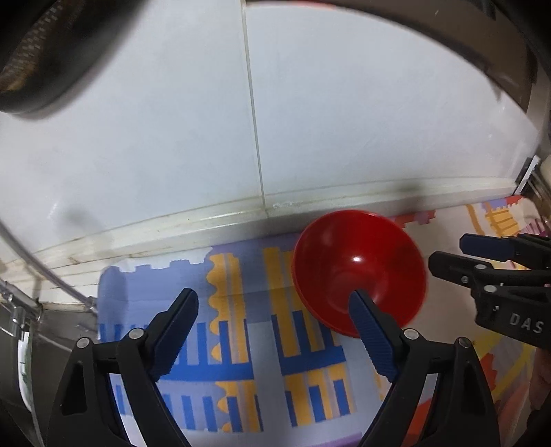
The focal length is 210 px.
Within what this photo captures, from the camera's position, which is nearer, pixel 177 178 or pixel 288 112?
pixel 288 112

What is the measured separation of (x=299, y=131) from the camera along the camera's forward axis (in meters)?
0.167

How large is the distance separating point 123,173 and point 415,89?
294mm

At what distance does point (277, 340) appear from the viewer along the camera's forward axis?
7.16 inches

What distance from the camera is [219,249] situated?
235 mm

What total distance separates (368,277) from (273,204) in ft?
0.420

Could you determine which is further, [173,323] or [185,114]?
[185,114]

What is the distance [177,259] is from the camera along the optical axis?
227 mm

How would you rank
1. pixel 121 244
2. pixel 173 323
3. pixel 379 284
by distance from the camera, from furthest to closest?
pixel 121 244
pixel 379 284
pixel 173 323

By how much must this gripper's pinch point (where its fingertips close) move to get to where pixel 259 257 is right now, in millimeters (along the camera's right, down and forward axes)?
(-14, -9, 101)

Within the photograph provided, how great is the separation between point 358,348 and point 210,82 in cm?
25.9

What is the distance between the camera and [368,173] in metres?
0.214

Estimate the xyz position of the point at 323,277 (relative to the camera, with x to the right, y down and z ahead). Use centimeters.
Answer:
(4.8, 4.2, 19.7)

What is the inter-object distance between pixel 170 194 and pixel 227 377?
0.186 meters

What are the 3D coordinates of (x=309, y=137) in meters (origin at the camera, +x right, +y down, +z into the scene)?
(0.032, -0.086, 0.173)

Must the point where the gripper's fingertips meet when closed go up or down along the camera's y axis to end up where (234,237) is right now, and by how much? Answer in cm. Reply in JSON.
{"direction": "up", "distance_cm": 3.1}

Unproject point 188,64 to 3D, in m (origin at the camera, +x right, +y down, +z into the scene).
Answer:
(-0.059, -0.119, 0.105)

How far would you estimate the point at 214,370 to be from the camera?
16.4 cm

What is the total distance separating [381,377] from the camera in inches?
5.81

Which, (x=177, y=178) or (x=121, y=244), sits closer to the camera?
(x=177, y=178)

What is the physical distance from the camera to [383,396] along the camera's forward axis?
13.5 cm

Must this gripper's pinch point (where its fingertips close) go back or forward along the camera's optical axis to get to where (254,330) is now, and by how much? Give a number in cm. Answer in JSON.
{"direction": "forward", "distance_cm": 5.8}

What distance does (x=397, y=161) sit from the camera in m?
0.206

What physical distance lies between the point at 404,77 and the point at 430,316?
9.77 inches

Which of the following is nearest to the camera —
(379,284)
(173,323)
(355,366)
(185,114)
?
(173,323)

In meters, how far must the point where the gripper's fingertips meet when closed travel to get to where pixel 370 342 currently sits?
0.069

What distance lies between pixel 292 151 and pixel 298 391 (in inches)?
8.58
